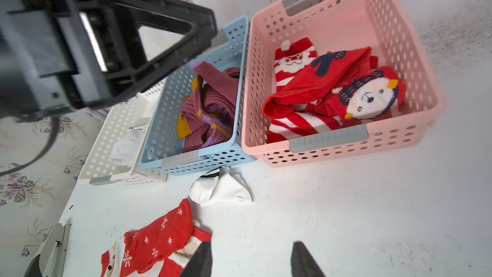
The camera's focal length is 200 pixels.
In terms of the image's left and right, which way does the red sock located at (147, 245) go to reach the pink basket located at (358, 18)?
right
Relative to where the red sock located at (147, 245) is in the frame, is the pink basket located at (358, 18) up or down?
up
